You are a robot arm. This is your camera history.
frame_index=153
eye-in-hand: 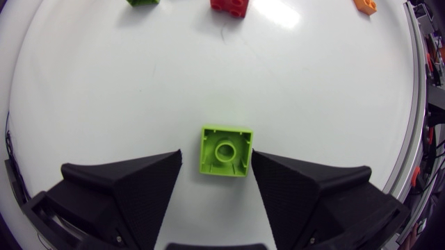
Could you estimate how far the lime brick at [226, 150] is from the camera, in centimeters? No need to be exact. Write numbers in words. ten centimetres
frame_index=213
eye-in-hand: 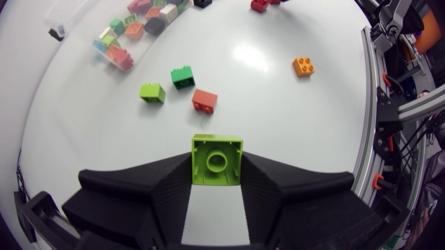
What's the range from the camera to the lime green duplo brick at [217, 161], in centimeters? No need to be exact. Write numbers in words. ten centimetres
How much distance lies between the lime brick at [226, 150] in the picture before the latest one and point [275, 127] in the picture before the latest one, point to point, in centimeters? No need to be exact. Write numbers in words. four centimetres
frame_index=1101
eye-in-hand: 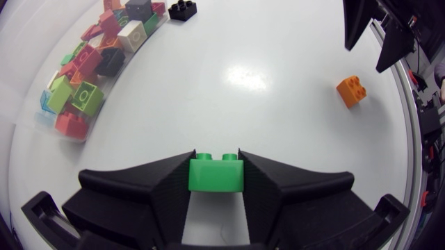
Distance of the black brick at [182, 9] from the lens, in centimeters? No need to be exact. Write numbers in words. nineteen centimetres
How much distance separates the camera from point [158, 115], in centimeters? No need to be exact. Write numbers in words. fourteen centimetres
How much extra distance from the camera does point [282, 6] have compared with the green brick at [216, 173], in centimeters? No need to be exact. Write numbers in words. fourteen centimetres
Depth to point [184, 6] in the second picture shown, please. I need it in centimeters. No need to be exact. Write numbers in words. twenty-nine centimetres
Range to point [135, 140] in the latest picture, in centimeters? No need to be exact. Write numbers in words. thirteen centimetres
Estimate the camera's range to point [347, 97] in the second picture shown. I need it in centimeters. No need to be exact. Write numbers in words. twenty-five centimetres
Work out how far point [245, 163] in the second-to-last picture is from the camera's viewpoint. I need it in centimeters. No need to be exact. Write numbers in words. nine centimetres
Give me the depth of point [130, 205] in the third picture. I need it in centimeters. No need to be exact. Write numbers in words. four centimetres
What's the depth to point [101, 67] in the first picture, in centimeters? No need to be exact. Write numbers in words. twelve centimetres
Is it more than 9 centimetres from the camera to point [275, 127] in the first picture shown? yes
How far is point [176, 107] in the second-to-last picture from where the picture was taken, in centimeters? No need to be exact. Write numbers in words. twenty-four centimetres
